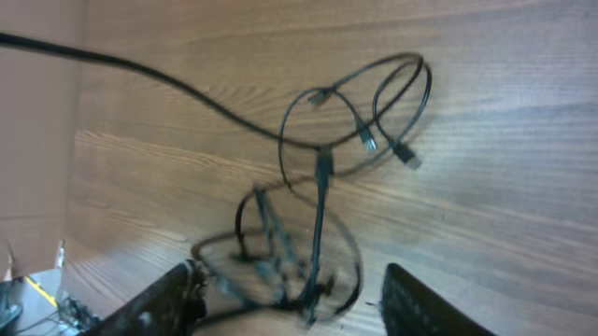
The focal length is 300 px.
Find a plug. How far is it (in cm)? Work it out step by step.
Pixel: (405, 154)
Edges: (395, 144), (418, 167)
Apparent size = √((418 − 395)² + (167 − 144)²) = 33 px
Physical size ≈ 3.8 cm
Distance from the camera = focal length × physical size / apparent size = 300 × 3.8 / 33 = 34.5 cm
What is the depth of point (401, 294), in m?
0.077
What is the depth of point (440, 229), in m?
0.352
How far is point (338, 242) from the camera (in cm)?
41.5
